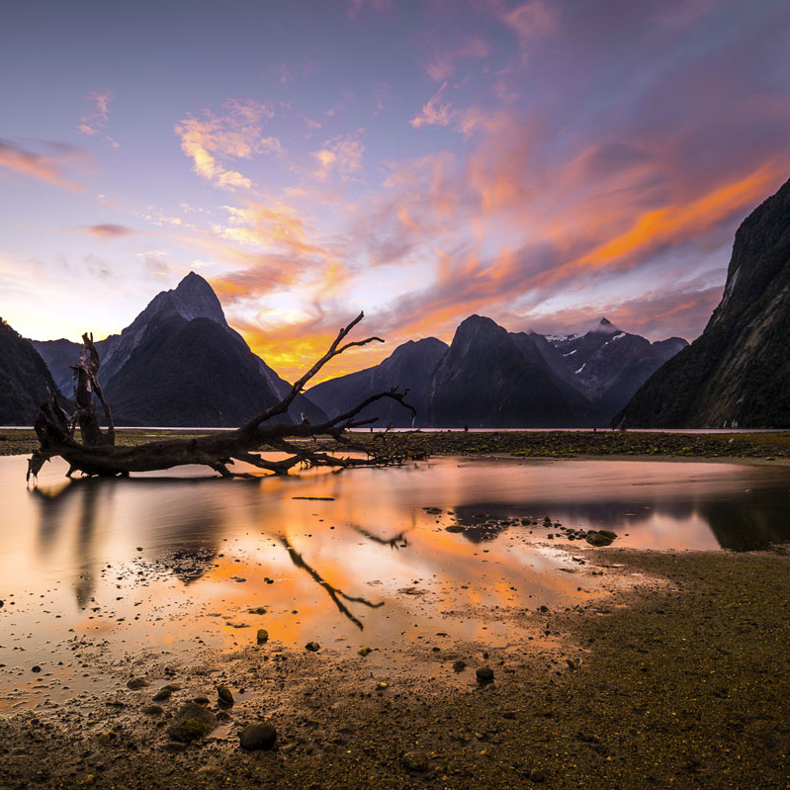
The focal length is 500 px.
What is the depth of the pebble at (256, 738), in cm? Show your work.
Endpoints: (239, 736), (276, 736)
Real size ≈ 28.4 cm
Size in pixels = 276 - 239 = 37 px
Distance = focal length * real size / size in pixels = 500 * 28.4 / 37 = 383.8 cm
